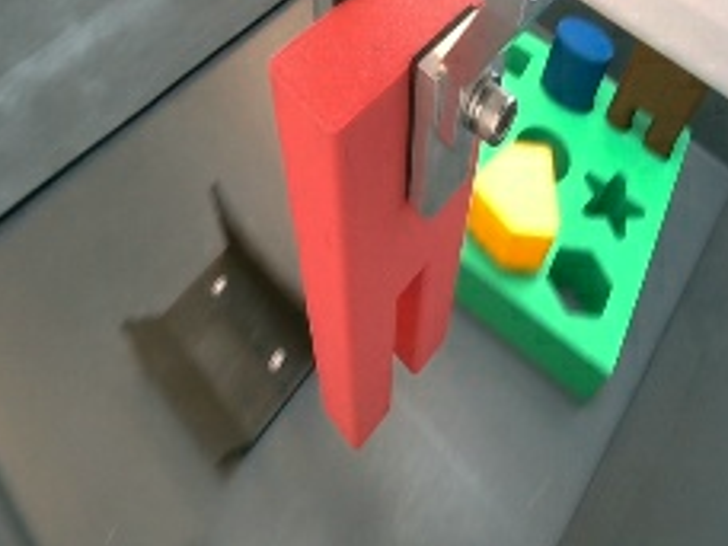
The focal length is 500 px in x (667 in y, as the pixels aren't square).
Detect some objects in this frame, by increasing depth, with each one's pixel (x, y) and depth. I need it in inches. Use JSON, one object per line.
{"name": "yellow block", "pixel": [512, 215], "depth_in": 14.5}
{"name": "green shape sorter board", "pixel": [569, 317], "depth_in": 15.5}
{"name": "black metal bracket", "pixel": [231, 352], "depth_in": 16.4}
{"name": "brown block", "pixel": [656, 84], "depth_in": 17.1}
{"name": "blue cylinder", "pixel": [579, 55], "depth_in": 17.6}

